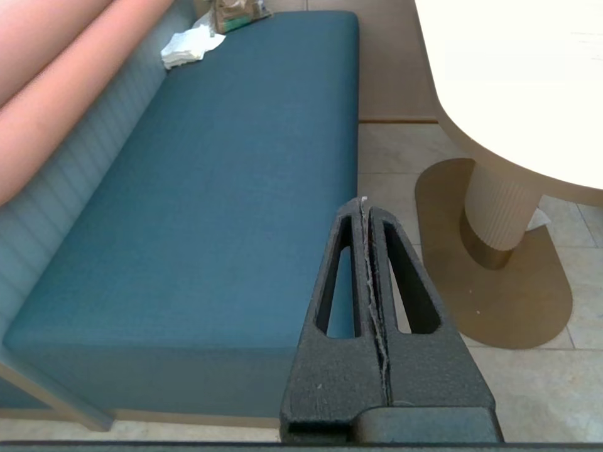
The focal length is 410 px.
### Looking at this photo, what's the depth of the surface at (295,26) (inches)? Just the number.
47.9

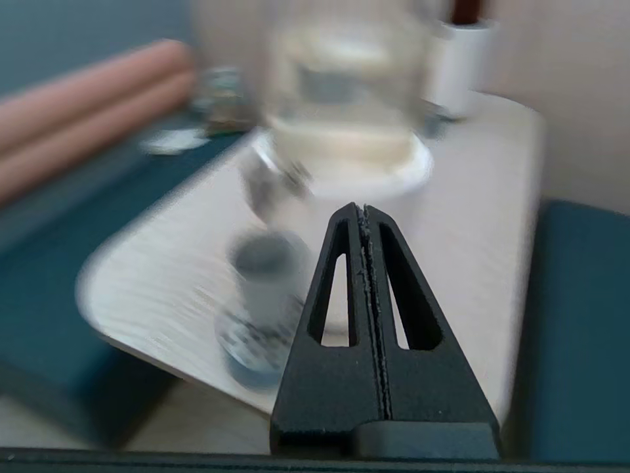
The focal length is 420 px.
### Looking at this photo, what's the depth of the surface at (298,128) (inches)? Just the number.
17.7

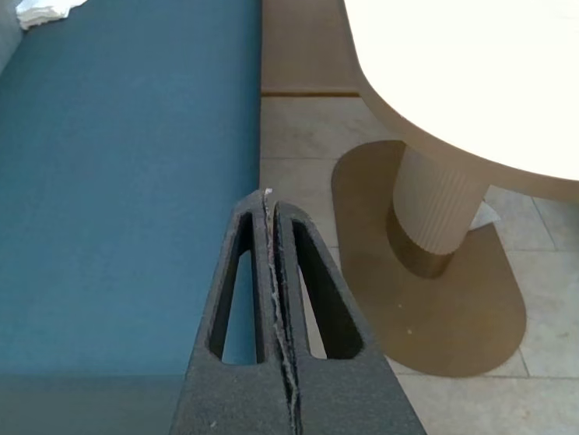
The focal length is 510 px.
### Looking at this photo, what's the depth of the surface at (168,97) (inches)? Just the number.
33.4

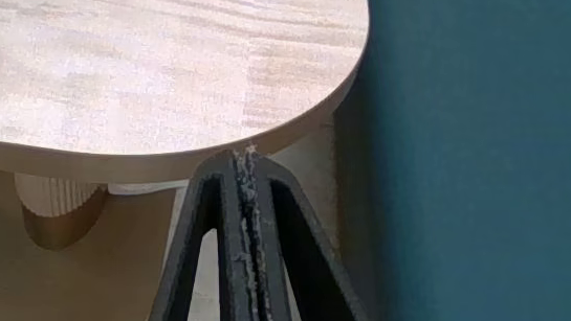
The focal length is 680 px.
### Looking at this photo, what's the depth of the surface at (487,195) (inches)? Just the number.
30.9

